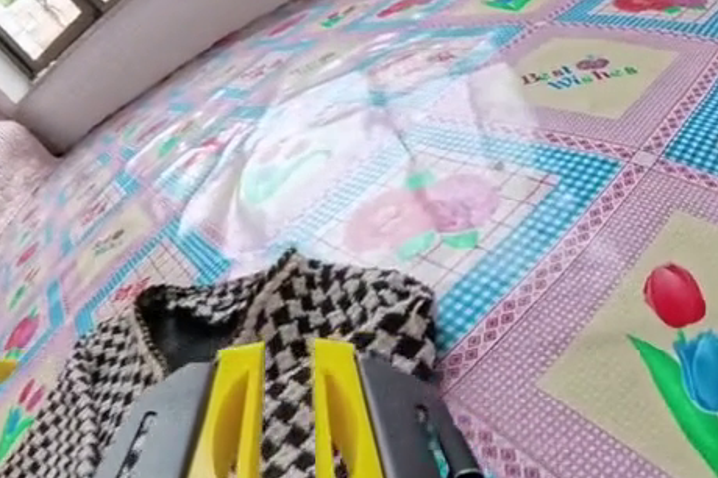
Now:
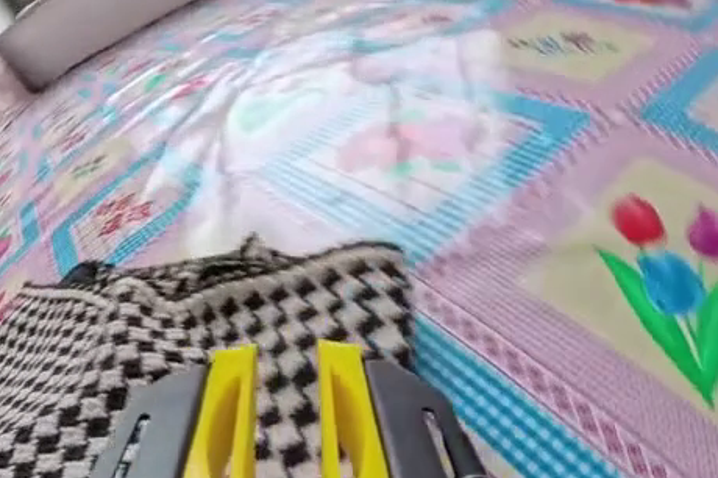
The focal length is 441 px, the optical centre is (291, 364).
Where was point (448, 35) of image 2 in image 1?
[457, 74]
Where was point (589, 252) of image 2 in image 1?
[621, 342]
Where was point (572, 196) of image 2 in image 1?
[599, 266]
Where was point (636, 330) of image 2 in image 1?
[670, 434]
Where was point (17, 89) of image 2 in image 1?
[42, 154]
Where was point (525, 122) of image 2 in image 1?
[543, 177]
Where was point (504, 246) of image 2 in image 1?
[525, 338]
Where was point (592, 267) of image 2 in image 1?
[624, 362]
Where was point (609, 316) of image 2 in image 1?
[641, 419]
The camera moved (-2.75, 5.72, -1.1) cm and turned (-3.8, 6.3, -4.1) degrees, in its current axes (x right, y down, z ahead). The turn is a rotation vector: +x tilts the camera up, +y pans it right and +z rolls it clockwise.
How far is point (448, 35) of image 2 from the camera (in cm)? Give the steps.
In image 1: (457, 74)
Lens distortion: too large to triangulate
Estimated depth ≈ 46.1 cm
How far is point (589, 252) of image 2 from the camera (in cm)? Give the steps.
In image 1: (621, 342)
Lens distortion: too large to triangulate
Estimated depth ≈ 24.9 cm
